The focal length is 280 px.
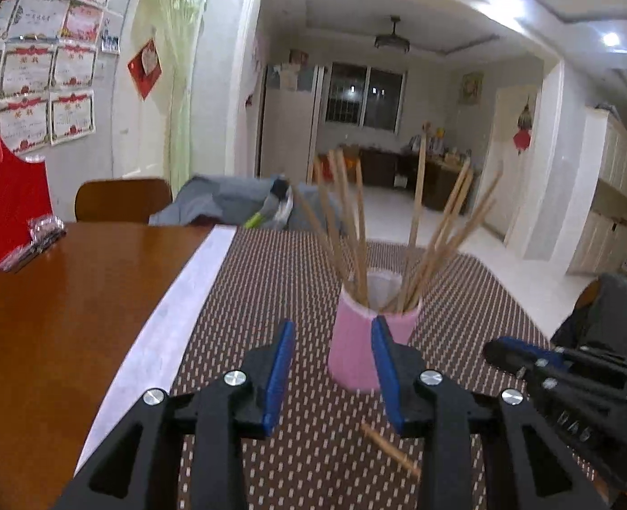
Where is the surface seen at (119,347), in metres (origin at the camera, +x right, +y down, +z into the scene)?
(-0.246, 0.115, 0.271)

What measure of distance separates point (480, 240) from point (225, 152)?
107.08 inches

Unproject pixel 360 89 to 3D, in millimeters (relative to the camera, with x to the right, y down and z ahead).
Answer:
(704, -2629, 3800)

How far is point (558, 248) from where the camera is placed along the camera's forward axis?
2.214 meters

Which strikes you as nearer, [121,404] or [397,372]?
[397,372]

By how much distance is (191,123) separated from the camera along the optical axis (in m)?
1.864

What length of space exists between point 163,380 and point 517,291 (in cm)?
238.3

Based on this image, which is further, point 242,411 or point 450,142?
point 450,142

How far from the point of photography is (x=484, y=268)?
0.572 meters

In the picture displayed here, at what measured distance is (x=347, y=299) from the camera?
0.246m

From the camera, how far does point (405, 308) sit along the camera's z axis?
0.246 metres

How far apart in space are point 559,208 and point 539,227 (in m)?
0.360

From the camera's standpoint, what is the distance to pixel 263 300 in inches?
15.77

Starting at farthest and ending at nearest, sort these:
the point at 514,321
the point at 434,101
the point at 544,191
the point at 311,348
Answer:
1. the point at 434,101
2. the point at 544,191
3. the point at 514,321
4. the point at 311,348

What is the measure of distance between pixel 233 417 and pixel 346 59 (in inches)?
185.18

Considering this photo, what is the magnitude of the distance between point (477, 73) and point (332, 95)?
7.553 feet

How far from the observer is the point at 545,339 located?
1.131ft

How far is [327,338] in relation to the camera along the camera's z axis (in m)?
0.346

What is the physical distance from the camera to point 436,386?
0.226 ft

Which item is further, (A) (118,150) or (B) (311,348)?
(A) (118,150)

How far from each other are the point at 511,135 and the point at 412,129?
1.805 metres

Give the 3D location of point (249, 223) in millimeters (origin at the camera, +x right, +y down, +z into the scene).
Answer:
(-161, -79, 681)

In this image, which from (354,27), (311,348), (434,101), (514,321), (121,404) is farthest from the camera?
(434,101)
